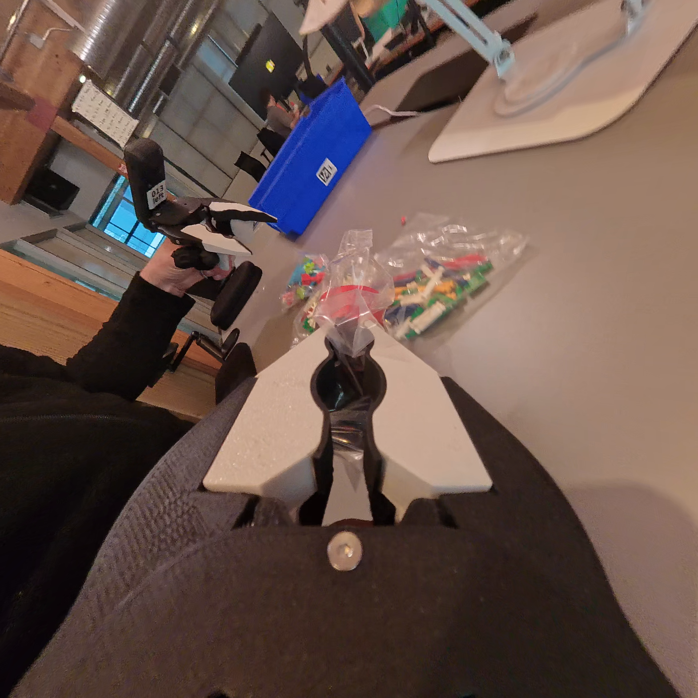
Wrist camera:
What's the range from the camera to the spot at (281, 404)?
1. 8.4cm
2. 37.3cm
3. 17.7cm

1.

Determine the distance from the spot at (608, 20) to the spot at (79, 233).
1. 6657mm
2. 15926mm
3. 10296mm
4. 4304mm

1.

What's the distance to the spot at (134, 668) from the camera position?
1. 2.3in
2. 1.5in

2.

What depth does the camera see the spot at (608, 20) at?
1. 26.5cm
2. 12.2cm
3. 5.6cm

1.

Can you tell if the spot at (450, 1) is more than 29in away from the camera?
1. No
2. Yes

1.

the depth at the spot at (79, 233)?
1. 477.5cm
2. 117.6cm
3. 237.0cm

1.

